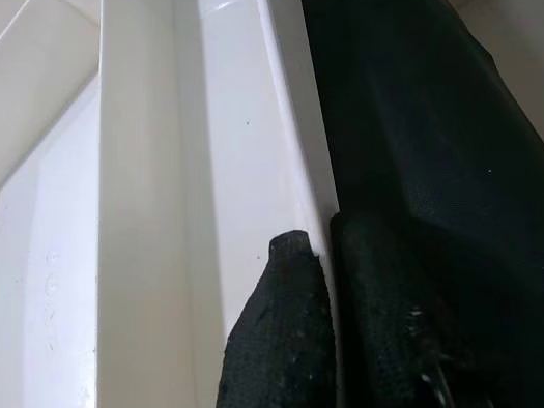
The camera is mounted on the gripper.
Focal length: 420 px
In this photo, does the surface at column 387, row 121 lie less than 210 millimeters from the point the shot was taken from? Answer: Yes.
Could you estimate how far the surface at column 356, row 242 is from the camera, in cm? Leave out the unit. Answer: 8
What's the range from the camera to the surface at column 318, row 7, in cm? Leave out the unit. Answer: 15
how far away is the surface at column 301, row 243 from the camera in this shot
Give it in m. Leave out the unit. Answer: 0.08
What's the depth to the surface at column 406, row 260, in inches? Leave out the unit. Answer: 3
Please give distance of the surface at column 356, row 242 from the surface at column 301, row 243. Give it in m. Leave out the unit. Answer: 0.01
